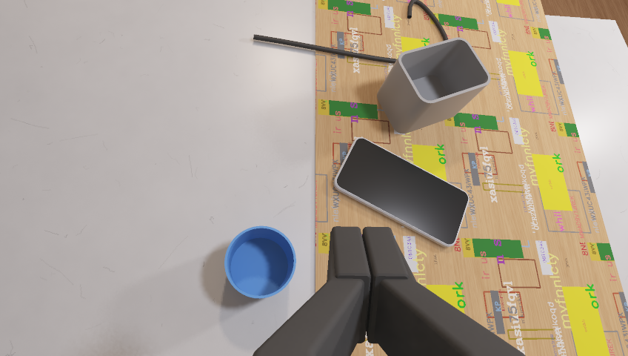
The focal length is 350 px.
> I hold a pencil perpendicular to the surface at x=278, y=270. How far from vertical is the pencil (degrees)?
Approximately 0 deg
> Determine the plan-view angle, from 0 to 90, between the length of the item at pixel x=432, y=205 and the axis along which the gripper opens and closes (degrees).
Approximately 26 deg
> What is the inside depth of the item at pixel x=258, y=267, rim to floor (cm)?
Approximately 4.1 centimeters
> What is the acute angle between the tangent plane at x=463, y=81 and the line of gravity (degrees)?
Approximately 0 deg
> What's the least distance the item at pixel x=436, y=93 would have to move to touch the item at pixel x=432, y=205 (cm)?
Approximately 3.2 centimeters
